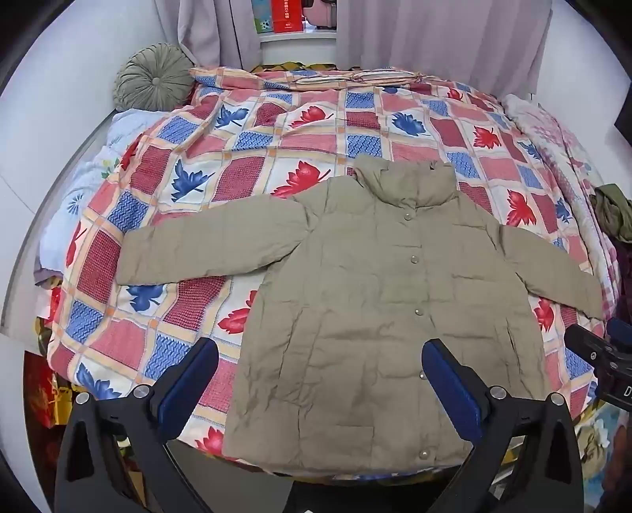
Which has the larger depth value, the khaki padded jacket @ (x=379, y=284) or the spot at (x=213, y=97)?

spot at (x=213, y=97)

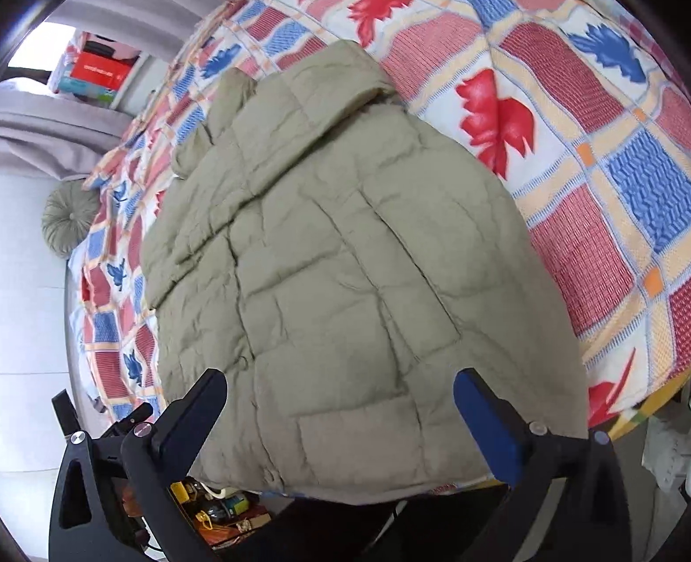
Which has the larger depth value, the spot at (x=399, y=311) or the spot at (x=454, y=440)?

spot at (x=399, y=311)

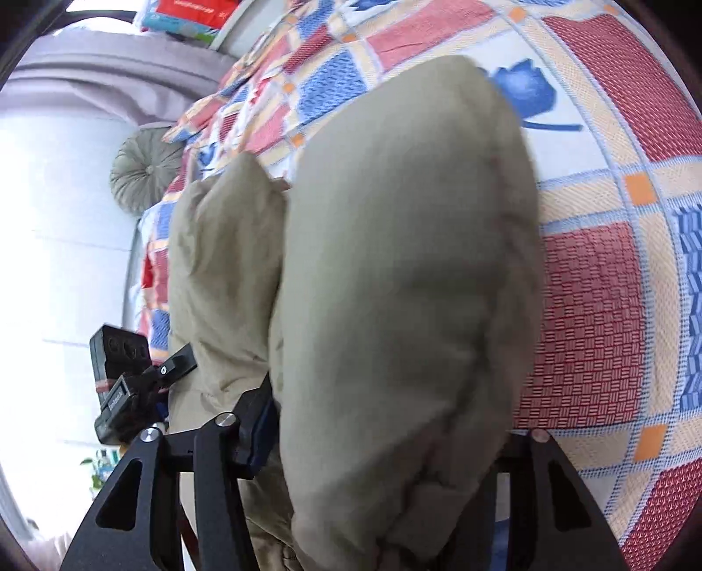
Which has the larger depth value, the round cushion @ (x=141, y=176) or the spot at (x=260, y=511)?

round cushion @ (x=141, y=176)

